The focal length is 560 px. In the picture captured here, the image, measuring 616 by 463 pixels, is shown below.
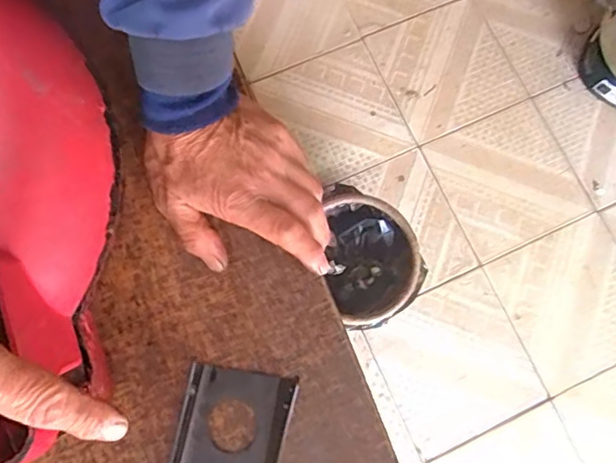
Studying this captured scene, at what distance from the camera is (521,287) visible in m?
1.248

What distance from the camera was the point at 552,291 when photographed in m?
1.246

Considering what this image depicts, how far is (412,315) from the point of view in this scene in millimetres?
1234

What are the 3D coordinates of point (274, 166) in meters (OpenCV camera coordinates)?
(-0.024, -0.047, 0.397)

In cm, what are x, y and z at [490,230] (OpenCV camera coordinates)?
(41.4, -0.5, 126.8)

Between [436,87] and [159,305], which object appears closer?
[159,305]

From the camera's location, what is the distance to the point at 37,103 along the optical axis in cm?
32.6

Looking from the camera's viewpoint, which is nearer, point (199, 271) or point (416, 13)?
point (199, 271)

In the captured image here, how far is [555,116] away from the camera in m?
1.304

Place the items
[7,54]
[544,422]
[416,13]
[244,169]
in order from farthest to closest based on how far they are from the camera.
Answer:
[416,13] > [544,422] > [244,169] > [7,54]

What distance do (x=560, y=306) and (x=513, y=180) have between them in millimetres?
298

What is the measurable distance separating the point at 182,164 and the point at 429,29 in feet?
3.692

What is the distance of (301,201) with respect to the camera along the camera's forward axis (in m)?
0.402

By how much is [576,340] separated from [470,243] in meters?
0.302

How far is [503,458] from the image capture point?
4.065 ft

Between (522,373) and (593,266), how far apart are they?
28.7cm

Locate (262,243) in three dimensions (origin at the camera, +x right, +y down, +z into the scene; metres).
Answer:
(-0.034, 0.008, 0.415)

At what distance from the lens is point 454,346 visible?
3.986 feet

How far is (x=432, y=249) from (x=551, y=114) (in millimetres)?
439

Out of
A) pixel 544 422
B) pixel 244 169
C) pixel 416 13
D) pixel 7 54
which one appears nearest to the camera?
pixel 7 54

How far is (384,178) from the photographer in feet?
4.216

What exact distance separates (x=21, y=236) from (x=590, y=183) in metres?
1.277

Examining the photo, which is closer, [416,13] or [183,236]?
[183,236]
